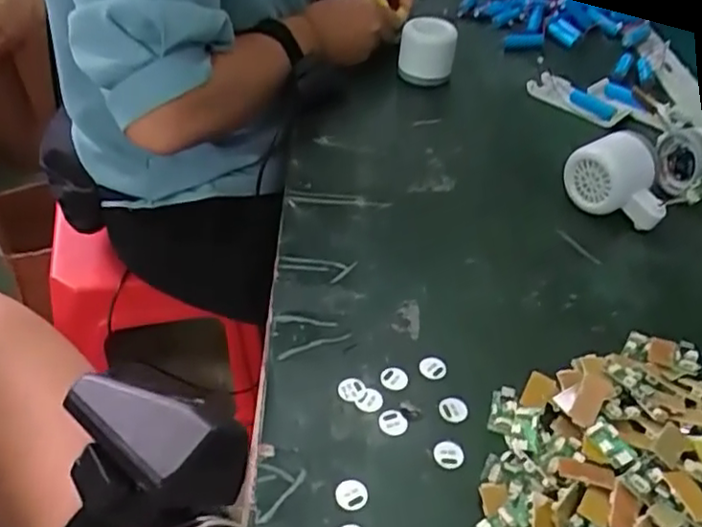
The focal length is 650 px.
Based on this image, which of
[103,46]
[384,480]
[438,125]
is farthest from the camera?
[438,125]

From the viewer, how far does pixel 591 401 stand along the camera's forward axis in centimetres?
38.7

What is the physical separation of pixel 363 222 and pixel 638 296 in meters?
0.223

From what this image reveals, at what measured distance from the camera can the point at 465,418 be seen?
398mm

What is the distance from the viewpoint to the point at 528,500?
0.345 metres

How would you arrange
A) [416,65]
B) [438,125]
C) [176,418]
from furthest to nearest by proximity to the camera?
1. [416,65]
2. [438,125]
3. [176,418]

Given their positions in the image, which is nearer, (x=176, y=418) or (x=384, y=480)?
(x=176, y=418)

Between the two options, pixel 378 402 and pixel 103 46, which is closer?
pixel 378 402

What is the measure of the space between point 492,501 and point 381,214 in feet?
0.901

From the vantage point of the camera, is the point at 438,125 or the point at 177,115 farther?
the point at 438,125

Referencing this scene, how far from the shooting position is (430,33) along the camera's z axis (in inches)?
30.65

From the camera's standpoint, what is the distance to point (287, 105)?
2.508 ft

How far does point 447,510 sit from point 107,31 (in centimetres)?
45.2

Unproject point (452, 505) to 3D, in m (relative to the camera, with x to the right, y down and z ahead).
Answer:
(0.055, 0.132, 0.350)

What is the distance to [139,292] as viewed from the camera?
0.903 meters

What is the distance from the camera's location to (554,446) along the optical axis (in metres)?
0.379

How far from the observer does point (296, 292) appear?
0.465 m

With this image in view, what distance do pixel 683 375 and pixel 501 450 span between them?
0.479 feet

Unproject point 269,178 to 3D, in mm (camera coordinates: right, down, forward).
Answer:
(-107, -112, 853)

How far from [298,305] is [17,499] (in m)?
0.228

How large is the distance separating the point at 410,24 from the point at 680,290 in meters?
0.511

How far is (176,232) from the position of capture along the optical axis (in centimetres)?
81.9

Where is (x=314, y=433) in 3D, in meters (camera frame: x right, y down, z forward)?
(-0.021, 0.099, 0.376)
